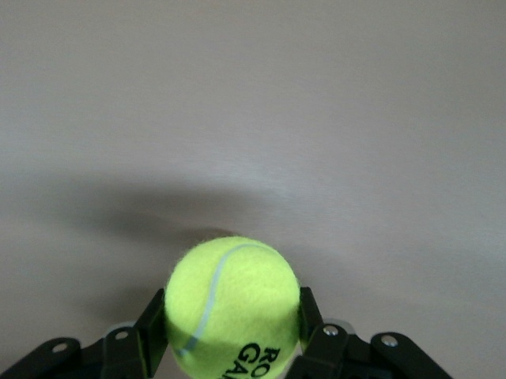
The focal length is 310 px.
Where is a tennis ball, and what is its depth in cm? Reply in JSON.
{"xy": [232, 291], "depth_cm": 12.6}
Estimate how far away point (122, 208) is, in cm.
19.0
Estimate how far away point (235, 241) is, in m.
0.151
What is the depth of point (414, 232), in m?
0.206
